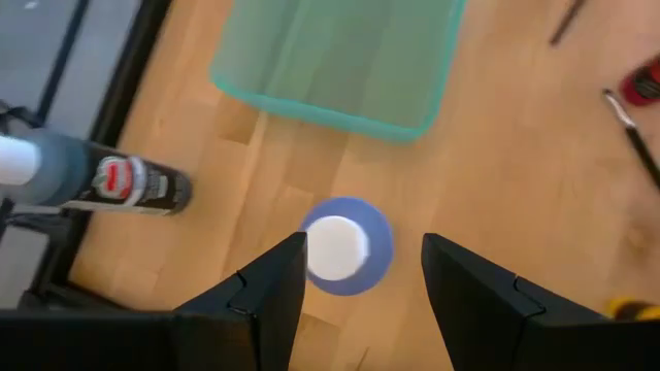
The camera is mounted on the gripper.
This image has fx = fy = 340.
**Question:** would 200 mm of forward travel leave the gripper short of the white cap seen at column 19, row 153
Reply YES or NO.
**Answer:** NO

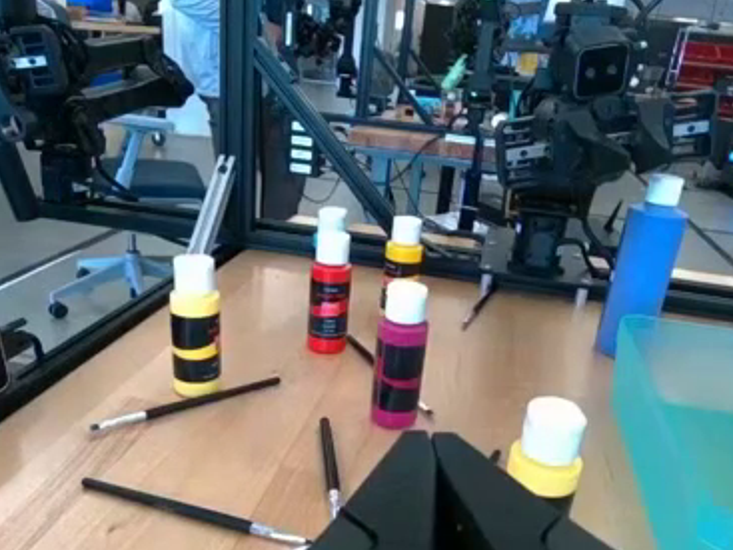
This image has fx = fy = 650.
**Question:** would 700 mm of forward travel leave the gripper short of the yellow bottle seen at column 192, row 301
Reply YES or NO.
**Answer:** NO

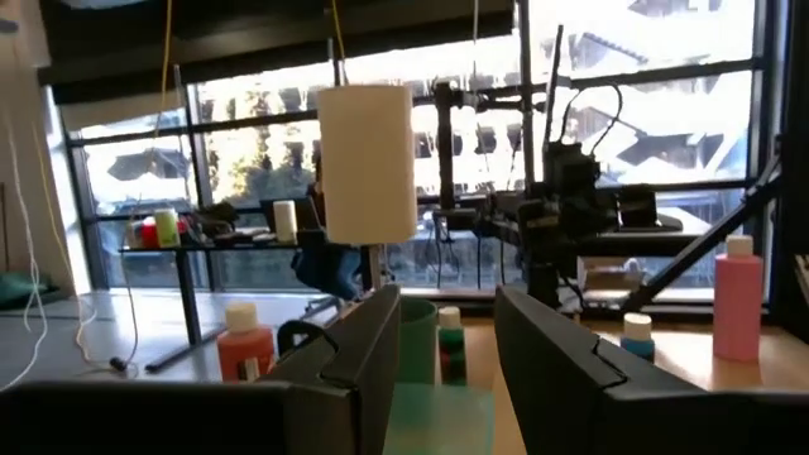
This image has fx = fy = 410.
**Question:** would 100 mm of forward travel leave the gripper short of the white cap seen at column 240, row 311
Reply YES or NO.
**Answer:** YES

